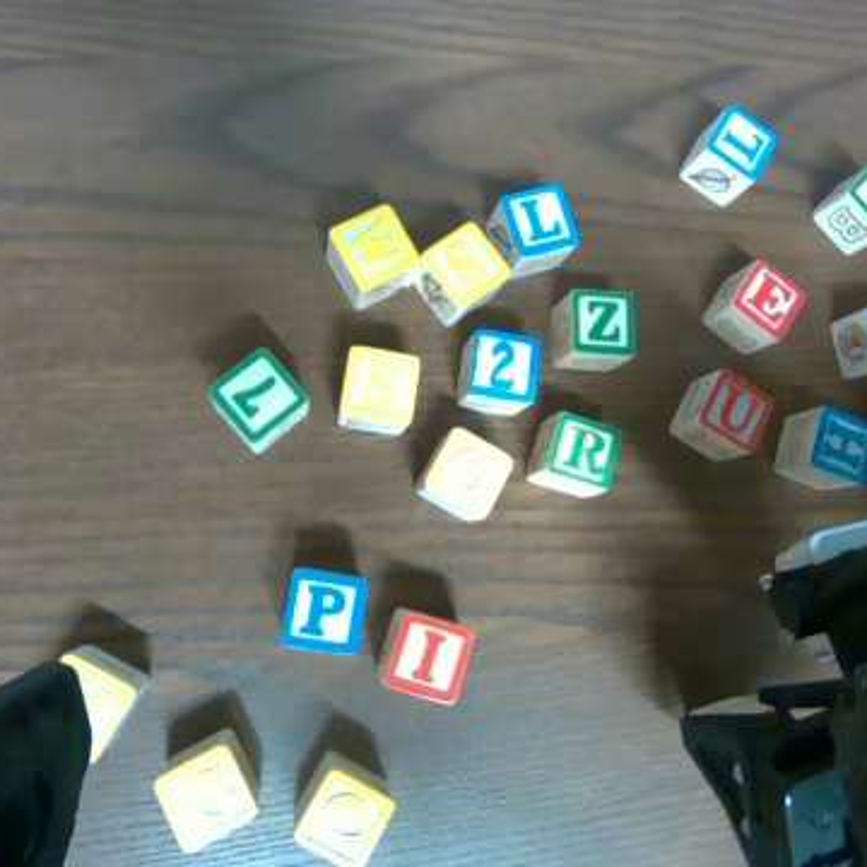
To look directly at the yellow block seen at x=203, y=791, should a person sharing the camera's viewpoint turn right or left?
Left.

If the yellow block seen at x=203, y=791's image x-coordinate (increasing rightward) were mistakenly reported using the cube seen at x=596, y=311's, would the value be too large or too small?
Too large.

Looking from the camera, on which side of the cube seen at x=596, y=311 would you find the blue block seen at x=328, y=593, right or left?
Left.

